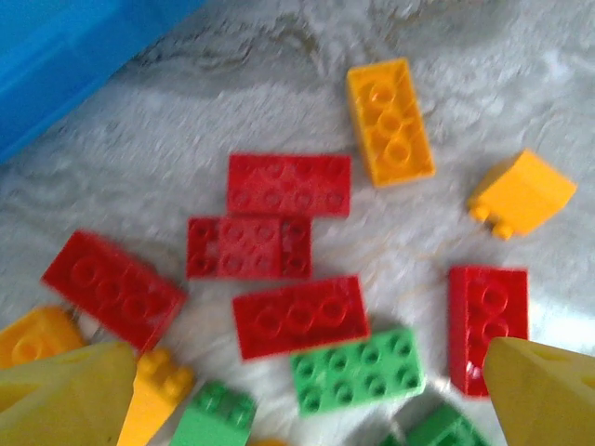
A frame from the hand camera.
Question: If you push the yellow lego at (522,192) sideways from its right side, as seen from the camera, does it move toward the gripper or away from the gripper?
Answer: Toward the gripper.

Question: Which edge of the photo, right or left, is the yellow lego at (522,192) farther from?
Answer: Left.

